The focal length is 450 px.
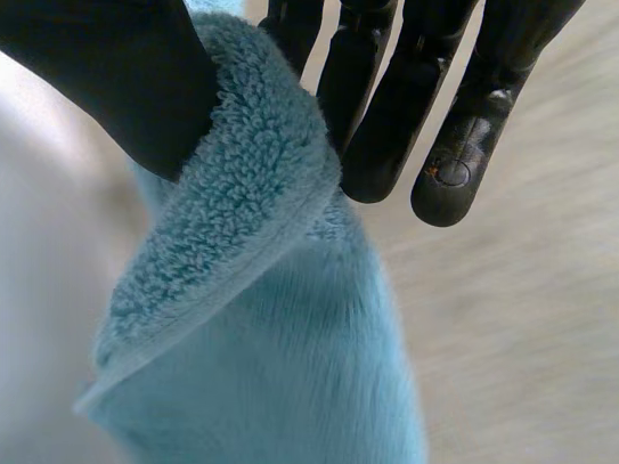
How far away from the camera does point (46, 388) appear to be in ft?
1.425

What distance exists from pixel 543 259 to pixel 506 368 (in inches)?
5.56

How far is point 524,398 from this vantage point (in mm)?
532

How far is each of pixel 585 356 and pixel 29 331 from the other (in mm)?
609

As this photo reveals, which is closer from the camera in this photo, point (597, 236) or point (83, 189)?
point (597, 236)

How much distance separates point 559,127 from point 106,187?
67.2 centimetres

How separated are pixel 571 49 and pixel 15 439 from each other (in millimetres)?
781

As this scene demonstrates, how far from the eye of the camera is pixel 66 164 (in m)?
0.659

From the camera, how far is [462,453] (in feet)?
1.759

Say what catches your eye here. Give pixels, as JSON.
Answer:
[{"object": "towel", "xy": [239, 229]}]

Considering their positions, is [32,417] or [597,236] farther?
[597,236]

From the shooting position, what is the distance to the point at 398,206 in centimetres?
62.1

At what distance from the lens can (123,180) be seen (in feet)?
2.456

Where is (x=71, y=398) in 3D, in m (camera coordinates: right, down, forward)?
(-0.239, 0.167, 0.451)

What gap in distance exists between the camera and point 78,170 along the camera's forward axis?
676mm

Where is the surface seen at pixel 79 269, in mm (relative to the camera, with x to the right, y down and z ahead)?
(-290, 47, 560)

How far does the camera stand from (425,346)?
573 mm

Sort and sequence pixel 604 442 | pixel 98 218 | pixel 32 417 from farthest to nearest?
pixel 98 218, pixel 604 442, pixel 32 417
